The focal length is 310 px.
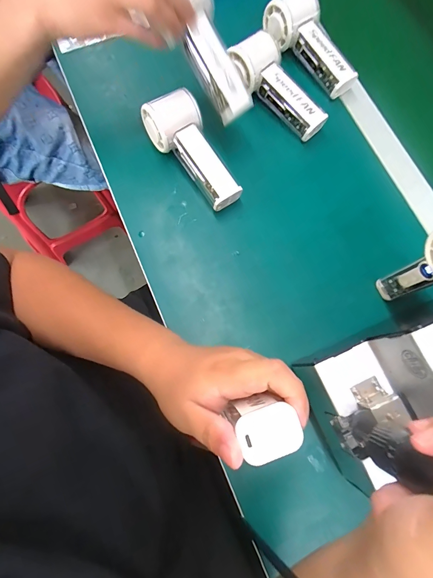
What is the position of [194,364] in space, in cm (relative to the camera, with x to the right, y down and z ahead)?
(-1.7, 5.7, 23.6)

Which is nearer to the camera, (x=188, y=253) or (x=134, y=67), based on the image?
(x=188, y=253)

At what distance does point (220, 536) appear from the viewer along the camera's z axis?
36.0 centimetres

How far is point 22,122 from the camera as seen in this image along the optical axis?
1.997ft

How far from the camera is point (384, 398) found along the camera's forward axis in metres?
0.250

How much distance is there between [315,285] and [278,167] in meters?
0.172

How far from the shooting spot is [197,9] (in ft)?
1.078

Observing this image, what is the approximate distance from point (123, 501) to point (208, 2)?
0.500 meters

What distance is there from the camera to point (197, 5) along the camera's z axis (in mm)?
327

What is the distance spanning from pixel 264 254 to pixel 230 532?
1.082ft

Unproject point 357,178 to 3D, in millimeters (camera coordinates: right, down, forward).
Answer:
(189, -148, 417)

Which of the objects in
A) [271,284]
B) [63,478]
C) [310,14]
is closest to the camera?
[63,478]

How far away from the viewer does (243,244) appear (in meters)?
0.393

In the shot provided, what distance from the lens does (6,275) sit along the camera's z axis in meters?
0.311

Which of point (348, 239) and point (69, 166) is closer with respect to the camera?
point (348, 239)

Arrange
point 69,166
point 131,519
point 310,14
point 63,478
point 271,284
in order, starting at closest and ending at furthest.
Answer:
point 63,478 < point 131,519 < point 271,284 < point 310,14 < point 69,166

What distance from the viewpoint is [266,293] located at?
0.380 m

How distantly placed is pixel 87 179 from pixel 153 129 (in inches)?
14.32

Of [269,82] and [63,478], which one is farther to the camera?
[269,82]

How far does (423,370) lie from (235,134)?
0.358 m

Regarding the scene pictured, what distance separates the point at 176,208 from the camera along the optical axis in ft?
1.314

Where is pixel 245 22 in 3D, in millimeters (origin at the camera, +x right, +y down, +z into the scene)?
(51, -478, 558)

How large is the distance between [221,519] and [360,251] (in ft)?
1.204
